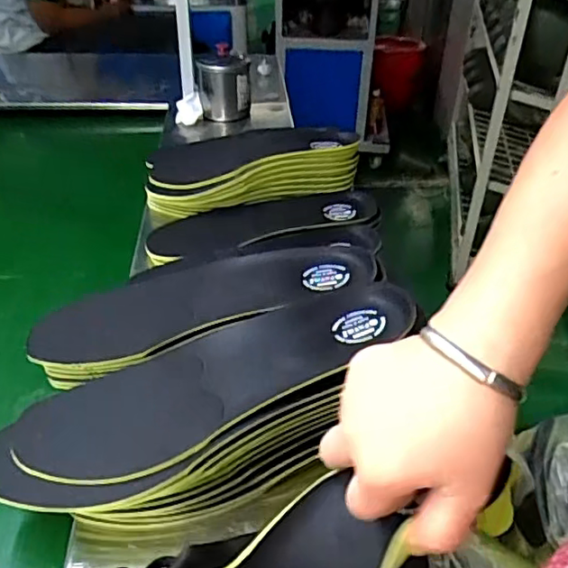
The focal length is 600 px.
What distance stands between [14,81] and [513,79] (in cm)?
134.5

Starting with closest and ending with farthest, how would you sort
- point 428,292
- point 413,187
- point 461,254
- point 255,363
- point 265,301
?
point 255,363 → point 265,301 → point 461,254 → point 428,292 → point 413,187

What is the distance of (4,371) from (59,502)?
0.267 m

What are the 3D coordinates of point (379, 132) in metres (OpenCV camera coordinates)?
(0.446, -0.709, 2.823)

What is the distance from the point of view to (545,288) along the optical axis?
26.1cm

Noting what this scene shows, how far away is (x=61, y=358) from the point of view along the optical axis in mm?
549

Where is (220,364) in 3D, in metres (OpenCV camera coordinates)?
(-0.050, 0.064, 0.474)

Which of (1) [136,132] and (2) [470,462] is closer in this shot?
(2) [470,462]

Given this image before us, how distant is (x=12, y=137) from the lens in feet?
4.597

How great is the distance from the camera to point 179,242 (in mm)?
768

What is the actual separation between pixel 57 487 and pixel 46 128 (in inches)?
44.44

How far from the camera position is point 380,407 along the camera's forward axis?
0.285m

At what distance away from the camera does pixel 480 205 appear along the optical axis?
160.5 centimetres

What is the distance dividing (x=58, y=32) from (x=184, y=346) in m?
2.518

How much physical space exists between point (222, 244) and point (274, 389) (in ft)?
1.119

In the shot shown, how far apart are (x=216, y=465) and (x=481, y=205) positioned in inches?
52.79

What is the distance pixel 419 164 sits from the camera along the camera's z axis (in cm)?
274.4

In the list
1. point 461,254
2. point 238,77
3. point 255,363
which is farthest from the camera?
point 461,254

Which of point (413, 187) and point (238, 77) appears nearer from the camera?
point (238, 77)

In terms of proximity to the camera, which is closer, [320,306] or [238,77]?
[320,306]

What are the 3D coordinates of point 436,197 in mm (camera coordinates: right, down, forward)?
(634, -357, 2494)

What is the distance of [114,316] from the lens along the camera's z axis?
58.4 cm

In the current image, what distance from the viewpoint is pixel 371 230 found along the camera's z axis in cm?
74.4
